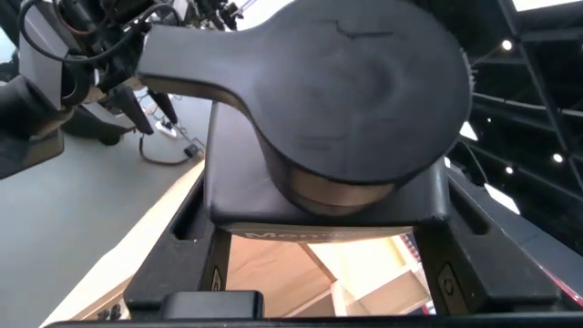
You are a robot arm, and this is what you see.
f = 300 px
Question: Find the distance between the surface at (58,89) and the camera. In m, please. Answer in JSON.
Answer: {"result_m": 0.42}

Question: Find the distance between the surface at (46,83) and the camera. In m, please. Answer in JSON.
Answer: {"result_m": 0.41}

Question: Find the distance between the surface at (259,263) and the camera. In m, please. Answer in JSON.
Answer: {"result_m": 0.71}

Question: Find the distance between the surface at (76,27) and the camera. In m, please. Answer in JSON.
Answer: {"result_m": 0.41}

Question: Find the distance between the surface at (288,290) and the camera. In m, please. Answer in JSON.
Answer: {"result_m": 0.72}

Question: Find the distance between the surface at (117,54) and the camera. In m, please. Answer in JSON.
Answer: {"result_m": 0.42}

